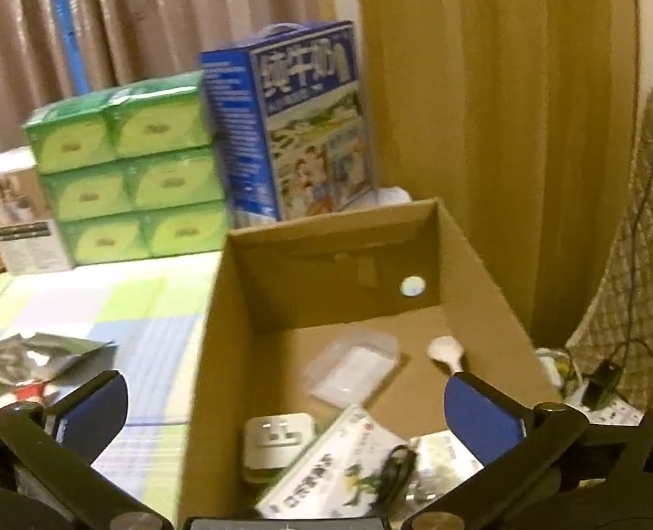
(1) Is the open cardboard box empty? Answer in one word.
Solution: No
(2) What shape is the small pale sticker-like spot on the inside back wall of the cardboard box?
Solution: It is round.
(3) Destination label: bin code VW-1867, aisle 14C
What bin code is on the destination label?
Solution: The bin code is VW-1867.
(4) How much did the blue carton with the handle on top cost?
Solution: The photo can't tell us what the blue carton cost.
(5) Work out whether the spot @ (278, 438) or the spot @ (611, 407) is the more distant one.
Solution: spot @ (611, 407)
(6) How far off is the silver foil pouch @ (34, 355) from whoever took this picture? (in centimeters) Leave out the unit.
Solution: 50.3
